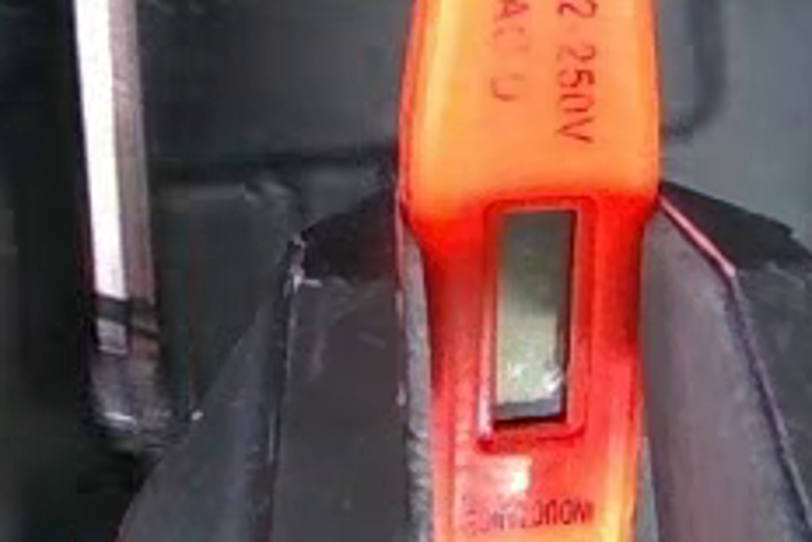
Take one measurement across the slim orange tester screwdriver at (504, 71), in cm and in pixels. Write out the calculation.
True size ≈ 1.6 cm
Edges: (404, 71), (659, 71)
Size in the image = 659 − 404 = 255 px
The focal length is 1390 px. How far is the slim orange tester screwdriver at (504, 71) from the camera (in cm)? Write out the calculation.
Depth = focal length × true size ÷ size in the image = 1390 × 1.6 ÷ 255 = 8.7 cm
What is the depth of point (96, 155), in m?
0.123
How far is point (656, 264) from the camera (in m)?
0.090
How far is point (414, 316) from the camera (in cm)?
8.1
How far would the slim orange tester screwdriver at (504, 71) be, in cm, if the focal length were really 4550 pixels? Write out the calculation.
Depth = focal length × true size ÷ size in the image = 4550 × 1.6 ÷ 255 = 28.5 cm
